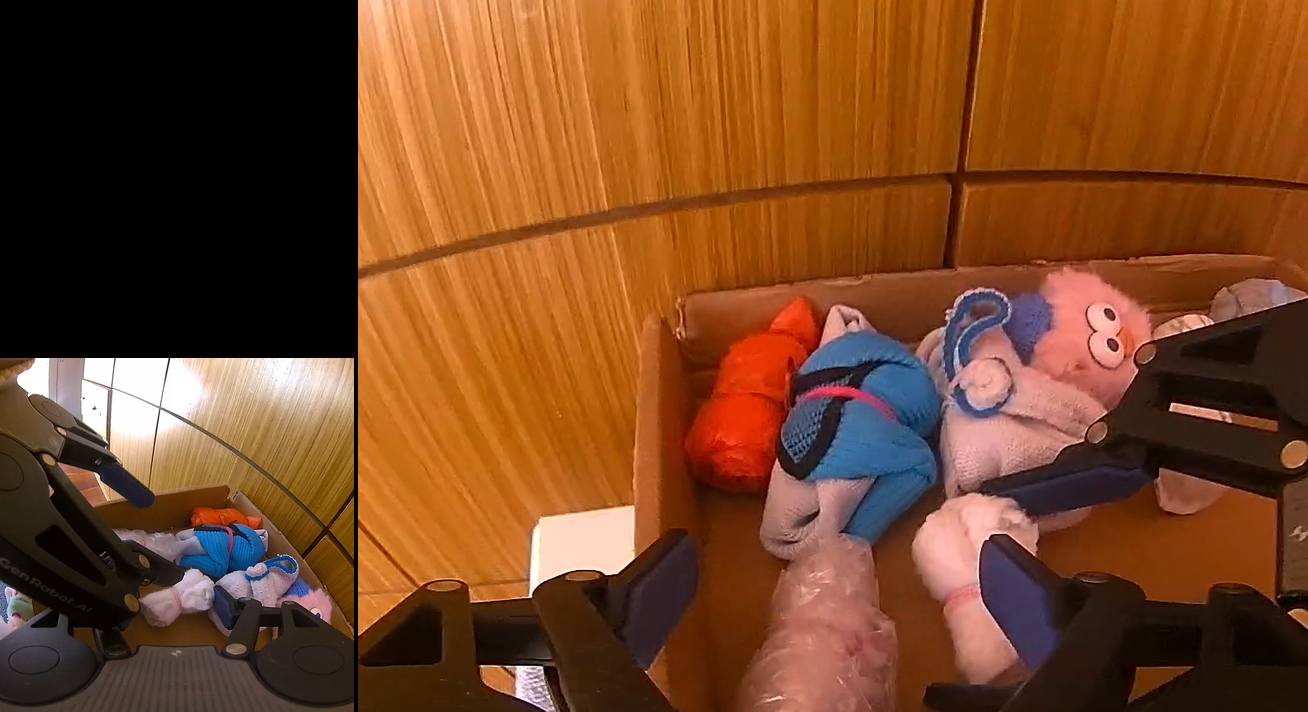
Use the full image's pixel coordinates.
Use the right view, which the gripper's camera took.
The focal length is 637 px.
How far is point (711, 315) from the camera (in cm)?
24.2
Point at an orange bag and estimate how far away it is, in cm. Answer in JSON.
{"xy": [743, 410], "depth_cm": 22.4}
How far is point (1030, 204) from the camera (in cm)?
24.0
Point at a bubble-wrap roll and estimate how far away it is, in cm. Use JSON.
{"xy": [823, 640], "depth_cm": 16.8}
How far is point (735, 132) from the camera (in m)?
0.197
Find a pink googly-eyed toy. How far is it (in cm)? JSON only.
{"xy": [1090, 334], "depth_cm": 21.3}
